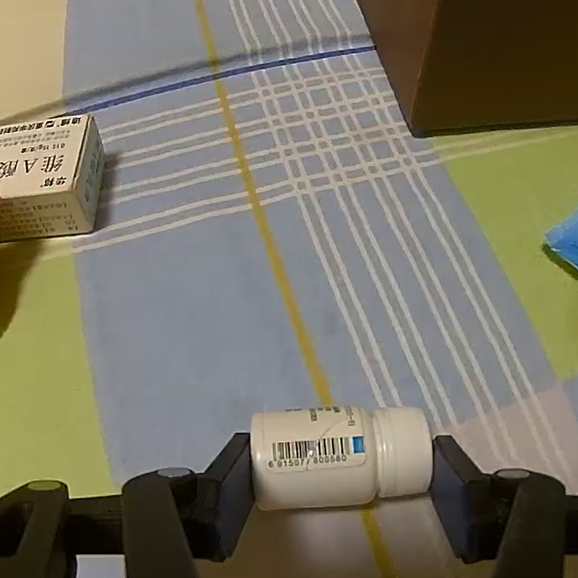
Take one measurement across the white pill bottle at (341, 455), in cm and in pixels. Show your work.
Real size ~ 2.7 cm
Edges: (340, 408), (343, 509)
Apparent size = sqrt((343 - 340)**2 + (509 - 408)**2) = 101 px
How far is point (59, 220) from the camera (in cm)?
19.6
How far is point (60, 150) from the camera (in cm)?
19.1
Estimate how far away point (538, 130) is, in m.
0.243
